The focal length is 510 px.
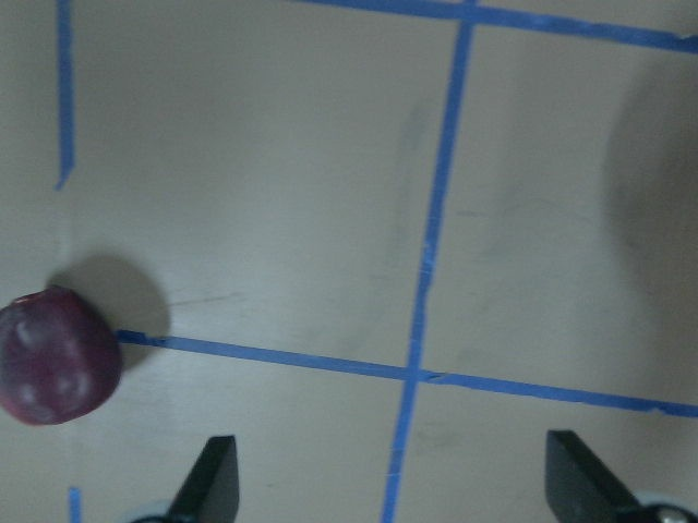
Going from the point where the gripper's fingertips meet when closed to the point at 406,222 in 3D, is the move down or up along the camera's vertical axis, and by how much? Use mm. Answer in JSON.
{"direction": "up", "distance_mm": 83}

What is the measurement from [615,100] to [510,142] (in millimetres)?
66

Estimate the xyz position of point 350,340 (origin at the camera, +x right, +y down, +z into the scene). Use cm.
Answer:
(0.0, 5.5, 35.2)

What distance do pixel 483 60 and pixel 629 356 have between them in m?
0.222

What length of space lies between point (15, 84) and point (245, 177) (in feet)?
0.507

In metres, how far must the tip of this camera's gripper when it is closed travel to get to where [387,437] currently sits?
0.223

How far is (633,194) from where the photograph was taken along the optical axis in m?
0.320

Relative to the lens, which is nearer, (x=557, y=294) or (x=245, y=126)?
(x=245, y=126)

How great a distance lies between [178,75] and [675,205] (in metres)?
0.322

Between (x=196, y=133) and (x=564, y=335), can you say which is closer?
(x=196, y=133)

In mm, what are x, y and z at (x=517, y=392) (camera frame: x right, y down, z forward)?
(117, 93, 358)

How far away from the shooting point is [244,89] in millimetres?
312

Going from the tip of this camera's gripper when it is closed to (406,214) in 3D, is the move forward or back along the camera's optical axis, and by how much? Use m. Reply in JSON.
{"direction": "forward", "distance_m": 0.168}

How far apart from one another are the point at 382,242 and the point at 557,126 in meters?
0.129

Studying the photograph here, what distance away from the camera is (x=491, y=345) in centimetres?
35.0

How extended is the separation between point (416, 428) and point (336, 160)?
19.9 centimetres

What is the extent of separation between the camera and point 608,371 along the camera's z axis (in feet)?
1.154

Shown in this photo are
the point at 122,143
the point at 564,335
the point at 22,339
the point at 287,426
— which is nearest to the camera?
the point at 22,339

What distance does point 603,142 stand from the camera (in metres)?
0.312

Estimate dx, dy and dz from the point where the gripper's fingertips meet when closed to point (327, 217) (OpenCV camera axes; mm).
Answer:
(-27, -86, 170)

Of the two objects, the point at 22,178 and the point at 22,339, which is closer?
the point at 22,339

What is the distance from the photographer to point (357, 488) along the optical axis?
0.383m

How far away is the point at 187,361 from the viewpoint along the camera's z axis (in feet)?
1.185

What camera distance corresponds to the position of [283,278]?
1.123 feet

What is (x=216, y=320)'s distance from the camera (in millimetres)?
352

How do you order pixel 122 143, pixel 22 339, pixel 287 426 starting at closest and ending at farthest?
pixel 22 339 < pixel 122 143 < pixel 287 426

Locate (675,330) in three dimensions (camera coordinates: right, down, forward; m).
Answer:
(0.220, 0.047, 0.342)
